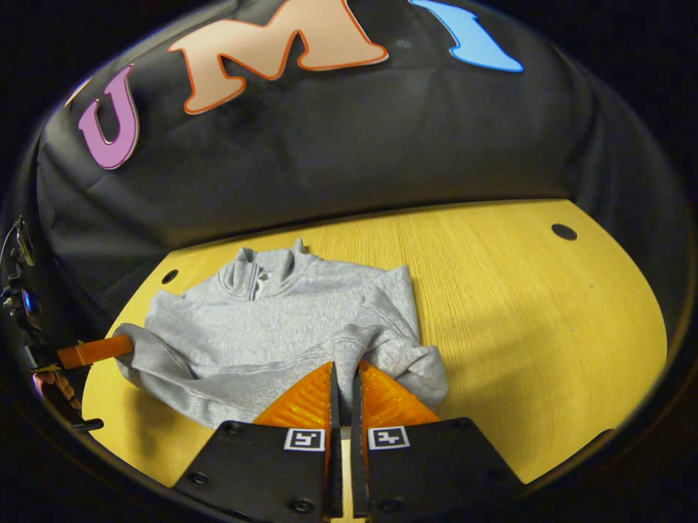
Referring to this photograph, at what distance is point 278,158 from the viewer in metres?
0.36

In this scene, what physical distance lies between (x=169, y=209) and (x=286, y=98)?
15.16 inches

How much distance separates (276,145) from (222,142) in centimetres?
10.9

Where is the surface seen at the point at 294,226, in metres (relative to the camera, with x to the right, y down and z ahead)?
(-0.112, -0.081, 0.463)

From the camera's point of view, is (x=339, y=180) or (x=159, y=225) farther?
(x=159, y=225)

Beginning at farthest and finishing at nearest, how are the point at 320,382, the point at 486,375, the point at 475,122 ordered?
1. the point at 475,122
2. the point at 486,375
3. the point at 320,382

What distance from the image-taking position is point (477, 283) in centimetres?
25.0

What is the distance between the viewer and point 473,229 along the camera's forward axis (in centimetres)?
34.2

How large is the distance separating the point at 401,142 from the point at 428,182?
0.319ft

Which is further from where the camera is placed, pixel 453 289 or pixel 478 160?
pixel 478 160

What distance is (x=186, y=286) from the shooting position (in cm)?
38.4

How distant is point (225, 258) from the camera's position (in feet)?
1.42

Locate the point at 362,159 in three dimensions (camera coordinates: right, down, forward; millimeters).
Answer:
(23, -197, 361)

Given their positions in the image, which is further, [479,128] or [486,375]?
[479,128]

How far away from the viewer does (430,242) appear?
334 mm

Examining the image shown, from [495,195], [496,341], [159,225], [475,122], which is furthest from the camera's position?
[159,225]

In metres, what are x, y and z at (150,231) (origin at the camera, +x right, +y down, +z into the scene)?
(-0.522, -0.096, 0.442)

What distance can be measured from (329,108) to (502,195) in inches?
14.83

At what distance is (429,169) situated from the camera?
36.6 centimetres

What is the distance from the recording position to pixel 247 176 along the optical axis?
382mm

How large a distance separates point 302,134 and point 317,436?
422mm

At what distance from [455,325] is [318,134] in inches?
14.72

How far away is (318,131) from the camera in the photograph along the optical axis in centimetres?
33.0
